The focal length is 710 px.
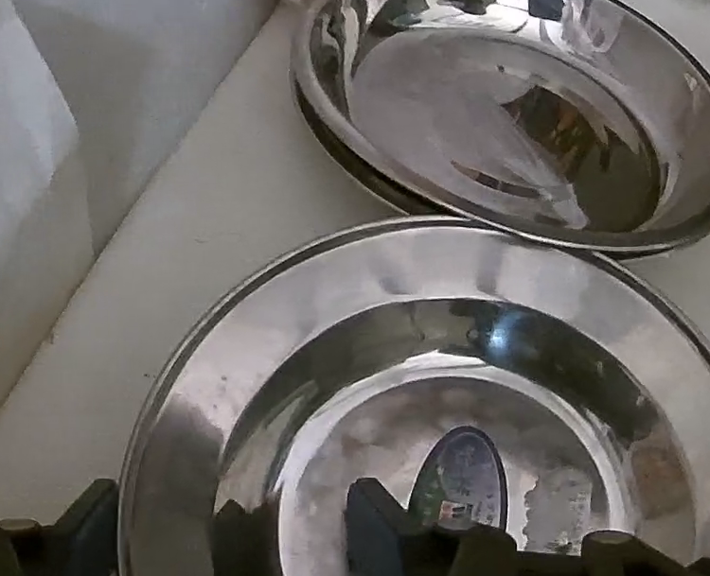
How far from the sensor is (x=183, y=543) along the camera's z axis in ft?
0.471

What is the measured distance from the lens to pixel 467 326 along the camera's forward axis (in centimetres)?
18.5

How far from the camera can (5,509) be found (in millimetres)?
164

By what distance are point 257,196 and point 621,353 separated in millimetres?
130

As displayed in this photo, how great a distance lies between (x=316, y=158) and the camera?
25.2cm

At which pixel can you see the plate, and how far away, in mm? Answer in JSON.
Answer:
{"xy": [439, 338], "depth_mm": 185}

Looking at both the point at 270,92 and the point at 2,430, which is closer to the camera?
the point at 2,430

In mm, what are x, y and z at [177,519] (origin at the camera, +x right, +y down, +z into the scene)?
(-38, 51, 145)

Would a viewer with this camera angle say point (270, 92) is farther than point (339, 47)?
Yes

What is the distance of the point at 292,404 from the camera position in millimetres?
170

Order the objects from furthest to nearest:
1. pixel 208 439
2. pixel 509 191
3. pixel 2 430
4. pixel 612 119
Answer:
pixel 612 119
pixel 509 191
pixel 2 430
pixel 208 439

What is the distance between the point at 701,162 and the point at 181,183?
0.623 ft

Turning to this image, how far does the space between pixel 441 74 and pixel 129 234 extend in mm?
134

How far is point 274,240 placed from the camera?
0.746 feet

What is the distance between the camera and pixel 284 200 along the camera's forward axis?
0.785ft

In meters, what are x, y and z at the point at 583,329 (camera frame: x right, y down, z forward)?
(0.061, 0.010, 0.181)

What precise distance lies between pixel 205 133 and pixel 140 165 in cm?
3.3

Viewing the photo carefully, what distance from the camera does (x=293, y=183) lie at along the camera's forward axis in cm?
24.4
